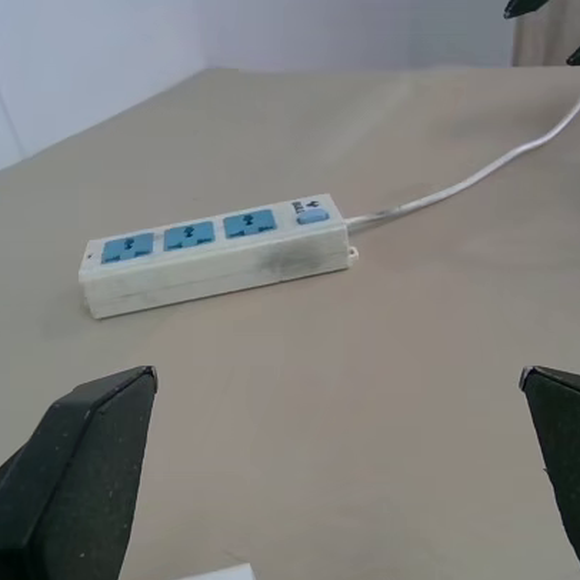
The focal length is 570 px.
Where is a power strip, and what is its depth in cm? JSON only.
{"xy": [282, 242], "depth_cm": 34.5}
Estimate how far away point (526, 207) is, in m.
0.384
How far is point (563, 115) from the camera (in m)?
0.496
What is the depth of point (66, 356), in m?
0.329
